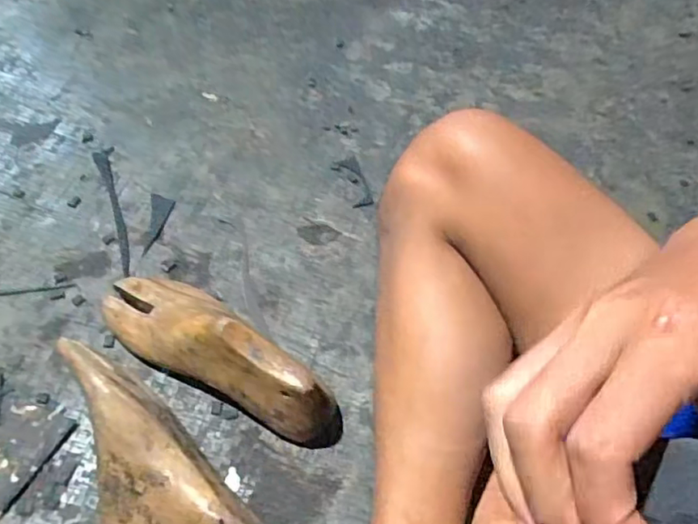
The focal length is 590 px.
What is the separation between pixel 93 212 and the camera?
2.118 feet

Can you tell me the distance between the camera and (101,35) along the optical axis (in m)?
0.82

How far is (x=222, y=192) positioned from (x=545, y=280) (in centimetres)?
39.4

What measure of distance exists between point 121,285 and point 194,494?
22.8cm

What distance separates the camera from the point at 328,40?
0.82m

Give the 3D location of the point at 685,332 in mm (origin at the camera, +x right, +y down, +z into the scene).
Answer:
(100, 21, 178)

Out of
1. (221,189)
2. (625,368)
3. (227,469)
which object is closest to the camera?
(625,368)

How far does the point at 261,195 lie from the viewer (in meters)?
0.67

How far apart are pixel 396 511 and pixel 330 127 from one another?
47.9 centimetres

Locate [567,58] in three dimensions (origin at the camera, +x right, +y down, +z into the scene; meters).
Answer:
(0.301, -0.280, 0.820)

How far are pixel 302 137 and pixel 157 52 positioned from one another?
0.815 feet

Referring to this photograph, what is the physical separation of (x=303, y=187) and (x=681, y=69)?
0.56 metres

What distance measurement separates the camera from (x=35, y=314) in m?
0.57

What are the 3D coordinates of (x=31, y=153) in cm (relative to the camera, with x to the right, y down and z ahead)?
(-37.3, -12.8, 69.3)

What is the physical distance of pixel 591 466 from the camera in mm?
173

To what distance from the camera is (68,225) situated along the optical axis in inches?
25.08

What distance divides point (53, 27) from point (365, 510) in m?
0.76

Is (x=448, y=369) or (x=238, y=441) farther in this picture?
(x=238, y=441)

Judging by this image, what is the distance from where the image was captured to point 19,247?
619 millimetres

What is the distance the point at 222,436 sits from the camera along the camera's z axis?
517mm

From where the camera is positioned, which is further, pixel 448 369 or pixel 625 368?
pixel 448 369

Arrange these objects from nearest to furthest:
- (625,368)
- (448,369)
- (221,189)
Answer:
(625,368) → (448,369) → (221,189)

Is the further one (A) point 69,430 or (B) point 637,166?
(B) point 637,166
